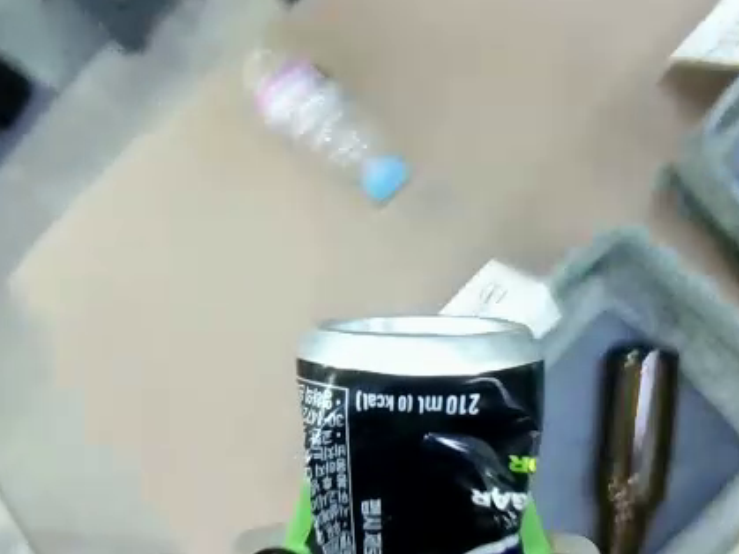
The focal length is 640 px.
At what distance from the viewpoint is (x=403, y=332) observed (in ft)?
0.383

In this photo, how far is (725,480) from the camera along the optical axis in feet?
1.365

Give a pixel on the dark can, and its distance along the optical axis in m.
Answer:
(420, 438), 0.106 m

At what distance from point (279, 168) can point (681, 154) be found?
12.81 inches

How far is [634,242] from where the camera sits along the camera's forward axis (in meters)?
0.383

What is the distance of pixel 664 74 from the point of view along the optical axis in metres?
0.498

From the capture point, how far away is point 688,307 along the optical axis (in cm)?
38.9

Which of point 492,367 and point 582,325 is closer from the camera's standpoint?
point 492,367

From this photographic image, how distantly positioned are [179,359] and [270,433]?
0.344 ft

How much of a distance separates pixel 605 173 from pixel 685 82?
0.120 metres

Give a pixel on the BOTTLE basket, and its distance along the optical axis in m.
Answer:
[720, 360], 0.410 m

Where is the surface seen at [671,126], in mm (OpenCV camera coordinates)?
(251, -131, 487)

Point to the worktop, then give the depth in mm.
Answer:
[209, 260], 542 mm

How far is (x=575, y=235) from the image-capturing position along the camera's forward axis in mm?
484

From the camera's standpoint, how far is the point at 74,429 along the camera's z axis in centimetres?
148.1

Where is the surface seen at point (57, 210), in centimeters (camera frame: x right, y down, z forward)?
(-86.3, -19.9, 163.3)

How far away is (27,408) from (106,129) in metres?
0.793

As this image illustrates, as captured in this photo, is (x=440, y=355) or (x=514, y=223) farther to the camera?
(x=514, y=223)

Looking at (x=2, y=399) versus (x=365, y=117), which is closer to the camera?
(x=365, y=117)

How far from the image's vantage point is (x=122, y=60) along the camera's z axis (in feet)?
5.591
